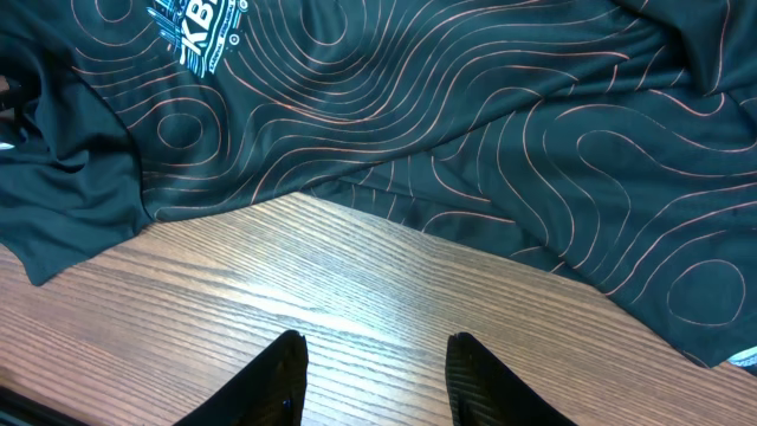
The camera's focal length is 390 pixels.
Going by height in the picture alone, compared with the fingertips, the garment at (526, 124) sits higher.
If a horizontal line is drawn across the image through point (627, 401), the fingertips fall above it.
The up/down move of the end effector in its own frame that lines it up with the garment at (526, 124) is 0.020 m up.
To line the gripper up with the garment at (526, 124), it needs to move 0.096 m right.
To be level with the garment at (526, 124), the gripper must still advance 0.175 m.
